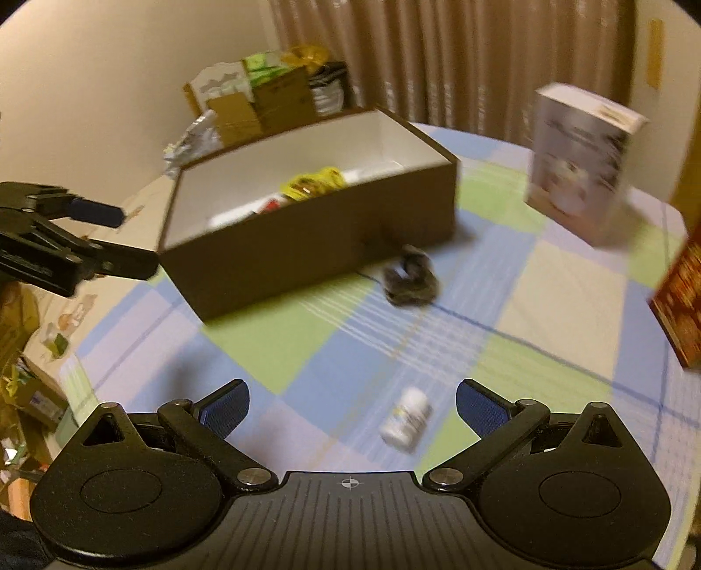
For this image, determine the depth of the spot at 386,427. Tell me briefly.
Close to 25.0cm.
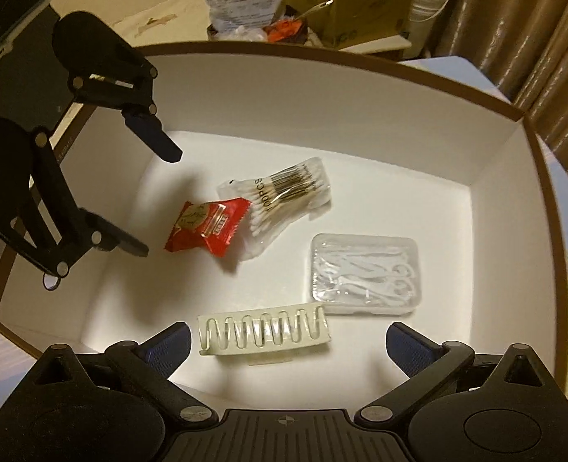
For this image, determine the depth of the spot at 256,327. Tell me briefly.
Close to 18.5cm.
